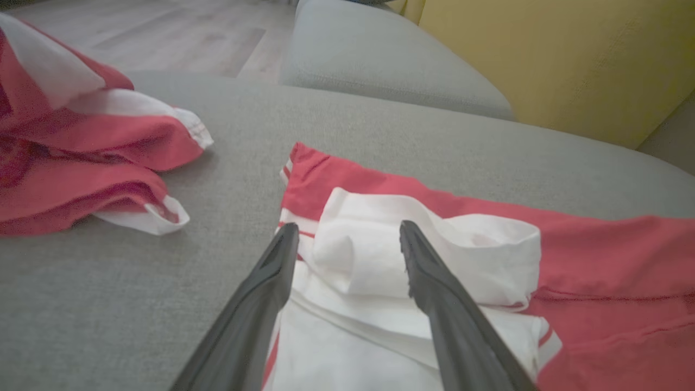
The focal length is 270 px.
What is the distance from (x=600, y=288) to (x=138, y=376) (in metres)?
0.27

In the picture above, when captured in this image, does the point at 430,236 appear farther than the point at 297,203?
No

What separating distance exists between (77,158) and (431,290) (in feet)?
0.76

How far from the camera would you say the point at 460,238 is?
0.13m

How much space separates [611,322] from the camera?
166mm

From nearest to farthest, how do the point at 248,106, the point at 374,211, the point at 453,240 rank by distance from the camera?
the point at 453,240
the point at 374,211
the point at 248,106

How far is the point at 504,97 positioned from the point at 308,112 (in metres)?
0.61

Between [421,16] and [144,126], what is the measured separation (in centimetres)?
156.4

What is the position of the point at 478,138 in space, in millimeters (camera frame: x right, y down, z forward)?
(161, -85, 324)

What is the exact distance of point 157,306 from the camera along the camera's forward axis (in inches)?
5.16

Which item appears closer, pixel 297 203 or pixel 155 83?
pixel 297 203

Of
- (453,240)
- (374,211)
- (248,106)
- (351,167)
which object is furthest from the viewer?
(248,106)

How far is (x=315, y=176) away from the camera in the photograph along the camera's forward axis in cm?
17.1

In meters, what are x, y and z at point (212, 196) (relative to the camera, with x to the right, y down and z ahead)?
(-0.094, -0.007, 0.183)

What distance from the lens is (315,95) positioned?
0.34m

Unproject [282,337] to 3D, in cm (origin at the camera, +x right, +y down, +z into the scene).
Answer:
(-3.2, 6.5, 13.1)

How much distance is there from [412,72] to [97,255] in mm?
620

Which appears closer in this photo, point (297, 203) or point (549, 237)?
point (297, 203)

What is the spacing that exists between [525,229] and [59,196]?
24.8 centimetres

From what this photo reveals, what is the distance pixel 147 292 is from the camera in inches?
5.28

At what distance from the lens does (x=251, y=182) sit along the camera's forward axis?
0.20m

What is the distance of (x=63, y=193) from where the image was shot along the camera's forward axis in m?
0.14

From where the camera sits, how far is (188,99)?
282 millimetres
